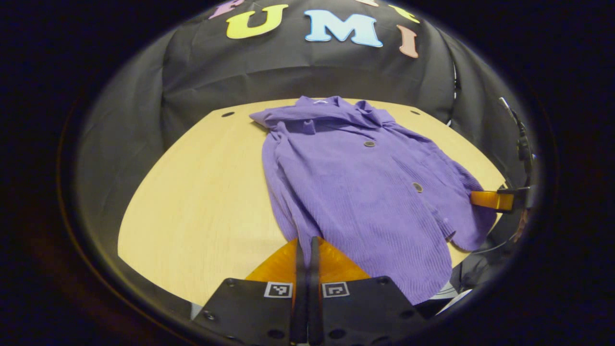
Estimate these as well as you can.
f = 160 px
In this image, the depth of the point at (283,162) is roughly 0.26m.
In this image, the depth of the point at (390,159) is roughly 0.27m.
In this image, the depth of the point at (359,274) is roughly 0.08m.
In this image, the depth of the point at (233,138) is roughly 0.37m.
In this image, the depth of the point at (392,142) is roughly 0.32m.
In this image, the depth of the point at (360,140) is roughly 0.33m.
